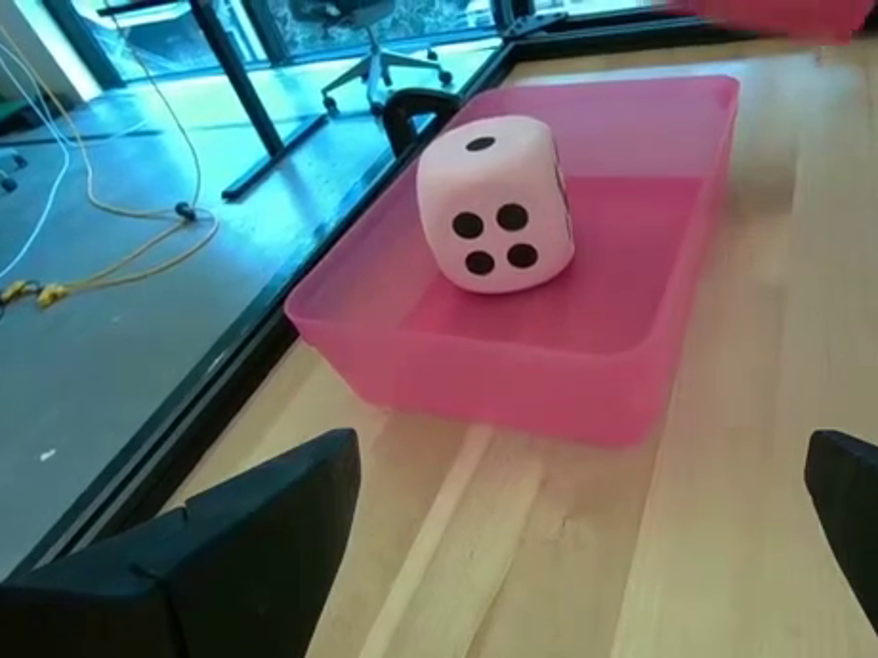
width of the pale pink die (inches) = 3.2
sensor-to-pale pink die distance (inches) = 12.9
